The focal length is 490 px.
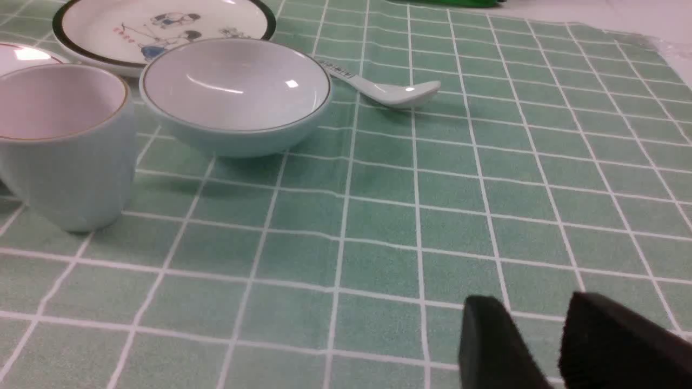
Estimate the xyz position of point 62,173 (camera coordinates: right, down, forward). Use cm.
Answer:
(-14.4, -1.5, 24.2)

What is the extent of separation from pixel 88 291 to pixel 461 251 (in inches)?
8.45

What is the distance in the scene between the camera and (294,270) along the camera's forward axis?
285mm

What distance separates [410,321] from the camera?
269 mm

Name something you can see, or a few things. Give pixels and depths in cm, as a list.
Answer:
- blue tablecloth [378,216]: 32.5 cm

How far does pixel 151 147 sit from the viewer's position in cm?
35.2

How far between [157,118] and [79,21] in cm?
21.5

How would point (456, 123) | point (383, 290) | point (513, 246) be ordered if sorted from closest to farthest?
1. point (383, 290)
2. point (513, 246)
3. point (456, 123)

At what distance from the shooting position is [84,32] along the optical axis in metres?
0.440

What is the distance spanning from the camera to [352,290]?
27.9cm

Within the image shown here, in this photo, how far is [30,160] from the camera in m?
0.231

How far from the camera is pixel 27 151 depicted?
0.744ft

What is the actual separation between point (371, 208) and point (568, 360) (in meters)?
0.224

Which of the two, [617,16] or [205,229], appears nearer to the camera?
[205,229]

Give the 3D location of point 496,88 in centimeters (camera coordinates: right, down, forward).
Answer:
(13.5, -11.0, 47.1)

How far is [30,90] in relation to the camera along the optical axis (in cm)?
26.9

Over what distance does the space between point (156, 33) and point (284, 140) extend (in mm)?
232

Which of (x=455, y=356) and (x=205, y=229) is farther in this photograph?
(x=205, y=229)
